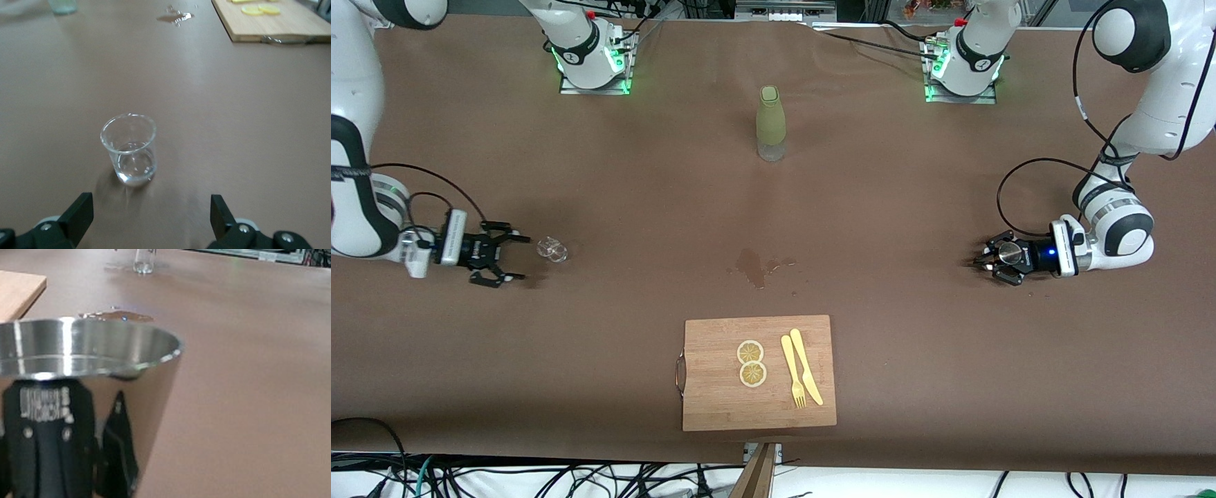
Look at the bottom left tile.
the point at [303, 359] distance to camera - 24.0 inches
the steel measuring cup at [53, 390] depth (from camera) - 2.9 inches
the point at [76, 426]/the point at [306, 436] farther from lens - The point at [306, 436]
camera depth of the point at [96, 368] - 4.9 inches
